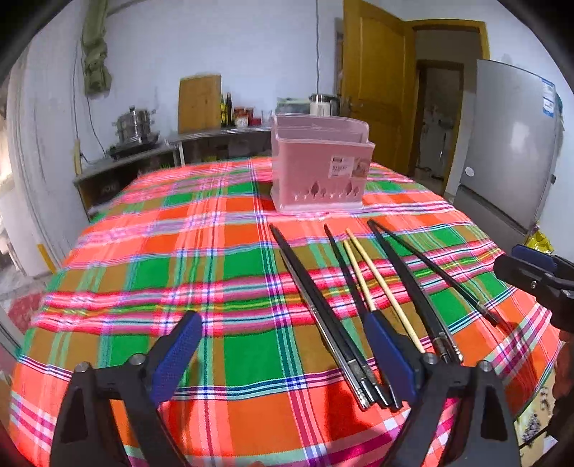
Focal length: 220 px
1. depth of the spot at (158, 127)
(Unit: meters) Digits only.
1.29
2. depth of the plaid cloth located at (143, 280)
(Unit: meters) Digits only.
0.21
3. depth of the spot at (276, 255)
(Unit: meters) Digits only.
0.25
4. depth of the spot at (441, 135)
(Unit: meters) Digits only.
2.83
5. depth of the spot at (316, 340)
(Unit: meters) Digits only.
0.16
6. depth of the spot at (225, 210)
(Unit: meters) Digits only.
0.32
